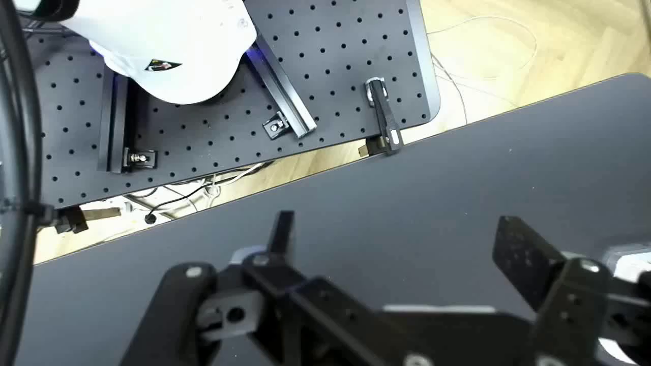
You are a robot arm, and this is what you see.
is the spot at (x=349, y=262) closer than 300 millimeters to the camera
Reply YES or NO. NO
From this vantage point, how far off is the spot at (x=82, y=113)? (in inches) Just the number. 20.8
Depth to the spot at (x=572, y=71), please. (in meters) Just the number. 1.407
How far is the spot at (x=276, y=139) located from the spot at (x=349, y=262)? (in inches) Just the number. 8.2
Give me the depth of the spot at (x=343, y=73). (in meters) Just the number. 0.539
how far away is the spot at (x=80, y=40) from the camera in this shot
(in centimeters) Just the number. 52.3
